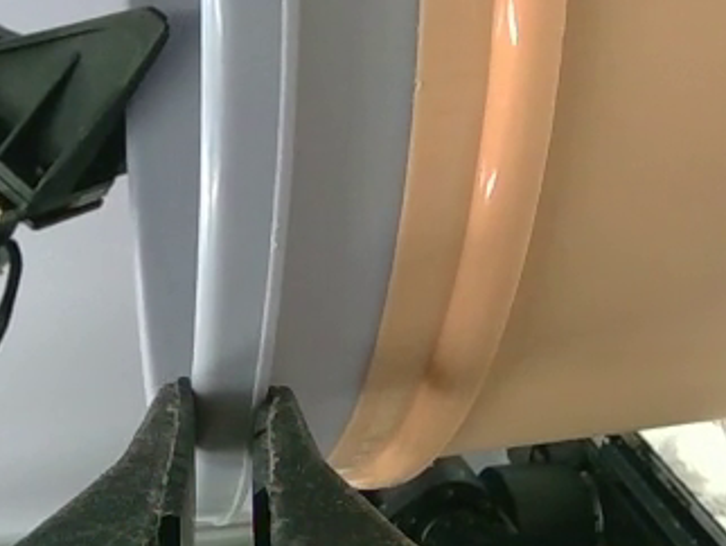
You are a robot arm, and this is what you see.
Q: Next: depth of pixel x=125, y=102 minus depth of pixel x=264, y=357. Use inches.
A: 7.2 inches
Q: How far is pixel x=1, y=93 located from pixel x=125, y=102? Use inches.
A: 2.0 inches
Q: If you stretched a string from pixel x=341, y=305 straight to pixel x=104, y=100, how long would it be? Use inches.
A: 8.4 inches
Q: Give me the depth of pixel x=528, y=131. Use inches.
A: 4.8 inches
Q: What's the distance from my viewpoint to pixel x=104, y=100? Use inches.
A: 12.3 inches
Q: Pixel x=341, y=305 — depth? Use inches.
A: 5.2 inches
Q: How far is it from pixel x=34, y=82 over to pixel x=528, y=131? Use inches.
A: 9.8 inches
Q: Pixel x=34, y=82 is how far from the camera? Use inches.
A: 12.6 inches
